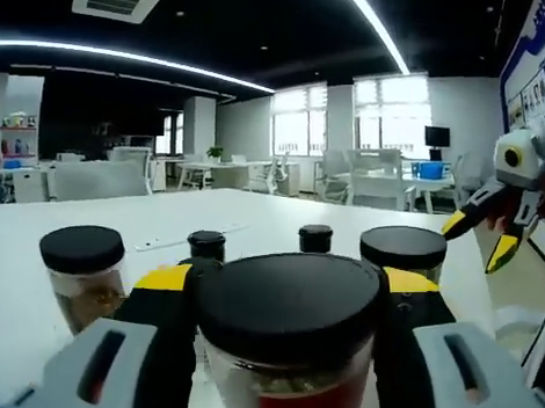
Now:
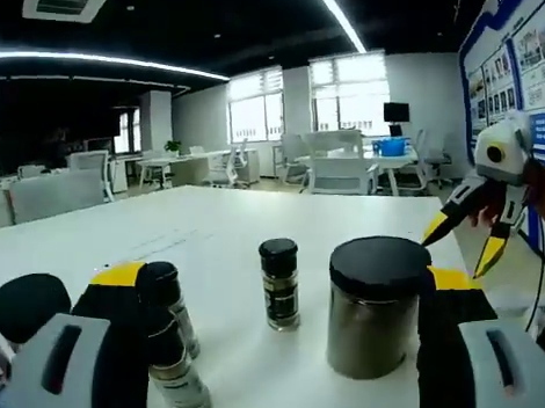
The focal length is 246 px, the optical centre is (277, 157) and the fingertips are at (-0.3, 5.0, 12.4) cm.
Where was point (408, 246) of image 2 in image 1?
[430, 235]
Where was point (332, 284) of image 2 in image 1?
[359, 257]
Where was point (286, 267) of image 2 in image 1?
[322, 246]
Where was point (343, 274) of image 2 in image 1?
[373, 247]
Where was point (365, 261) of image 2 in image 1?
[393, 241]
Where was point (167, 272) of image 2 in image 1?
[215, 239]
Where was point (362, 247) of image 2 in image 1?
[387, 231]
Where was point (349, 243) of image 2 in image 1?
[379, 229]
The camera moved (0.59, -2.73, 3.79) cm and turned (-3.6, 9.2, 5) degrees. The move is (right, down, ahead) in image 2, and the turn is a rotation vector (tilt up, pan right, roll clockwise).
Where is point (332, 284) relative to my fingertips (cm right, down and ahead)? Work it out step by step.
Match in image 1: (359, 257)
Lens distortion: too large to triangulate
Depth ≈ 16.6 cm
Right of the camera ≈ 4.1 cm
Down from the camera ≈ 9.6 cm
Offset = (right, down, depth) − fingertips = (4.1, 9.6, 16.6) − (-0.3, 5.0, 12.4) = (4.4, 4.6, 4.2) cm
Is that point where the fingertips would close? no
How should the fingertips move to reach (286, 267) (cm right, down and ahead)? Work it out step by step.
Match in image 1: (322, 246)
Lens distortion: small
Corrected for the turn = (322, 246) rotated by (3.6, -9.2, -5) degrees = (288, 225)
Parallax in y = 225 − 267 = -42 px
Pixels from centre = 225 − 157 = 68 px
Depth = (focal length × move down − pixels from centre × move ahead) / parallax = (246 × (-2.73) − 68 × 3.79) / (-42) = (-671.58 − 257.72) / (-42) = -929.3 / (-42) = 22.1 cm
Right of the camera ≈ 0.9 cm
Down from the camera ≈ 10.6 cm
Offset = (right, down, depth) − fingertips = (0.9, 10.6, 22.1) − (-0.3, 5.0, 12.4) = (1.2, 5.6, 9.7) cm
Is that point where the fingertips would close? no
